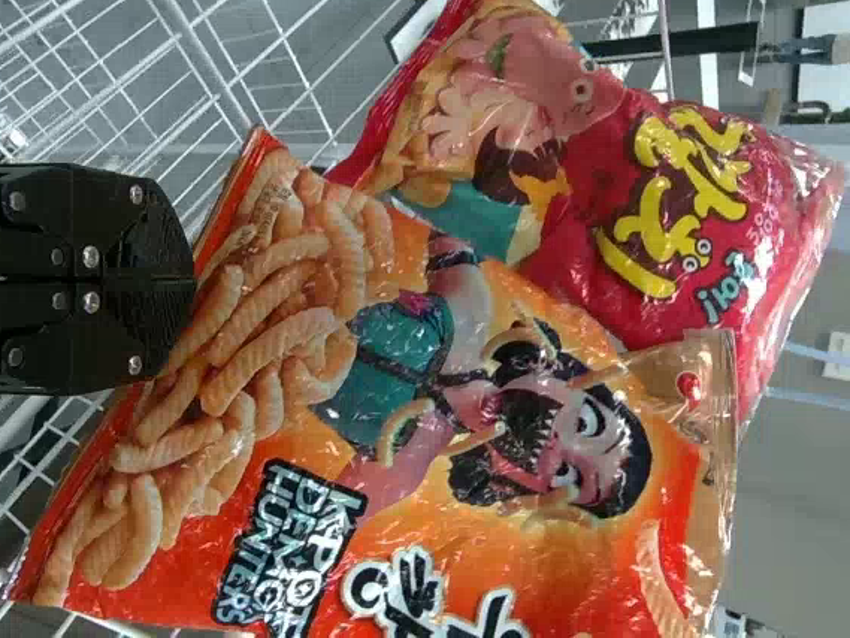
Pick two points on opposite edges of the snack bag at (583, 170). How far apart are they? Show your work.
Real size ≈ 20.7 cm
Edge pixels: (406, 66), (801, 299)
Size in the image = √((801 − 406)² + (299 − 66)²) = 459 px
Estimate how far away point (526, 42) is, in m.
0.254
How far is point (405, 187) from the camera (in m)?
0.255
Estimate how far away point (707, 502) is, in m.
0.178
